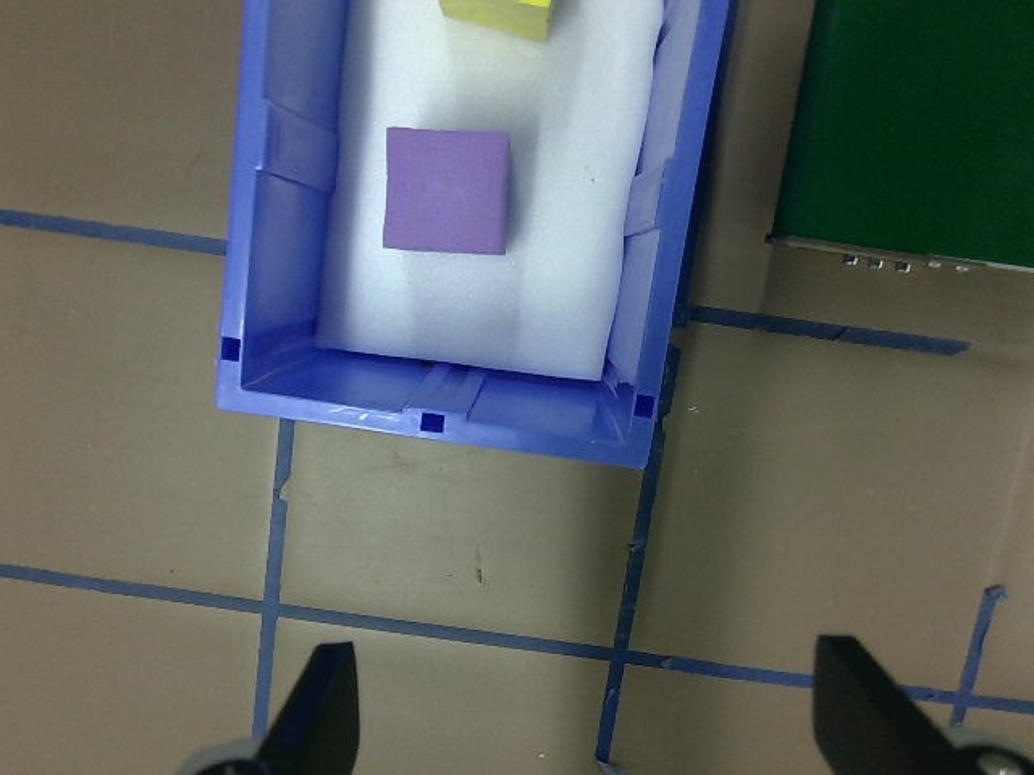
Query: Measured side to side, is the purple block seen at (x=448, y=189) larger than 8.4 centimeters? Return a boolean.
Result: false
